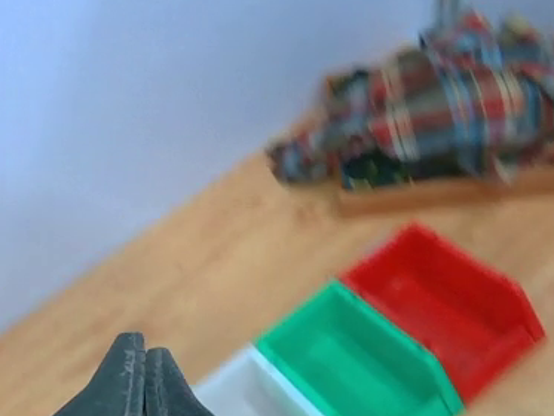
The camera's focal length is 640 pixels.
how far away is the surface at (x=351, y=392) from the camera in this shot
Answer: 0.726 m
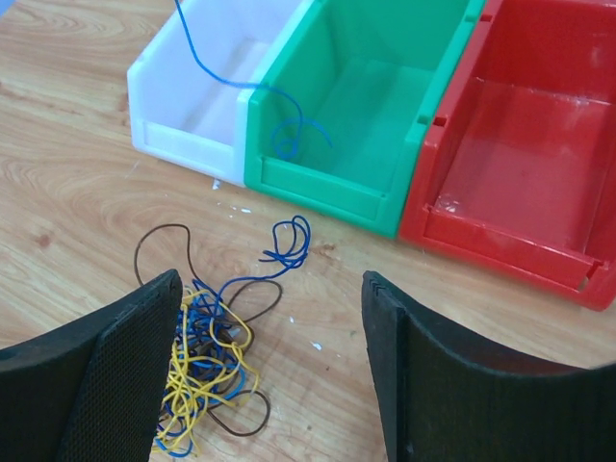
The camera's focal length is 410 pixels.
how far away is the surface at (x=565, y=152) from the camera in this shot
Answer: 0.304 m
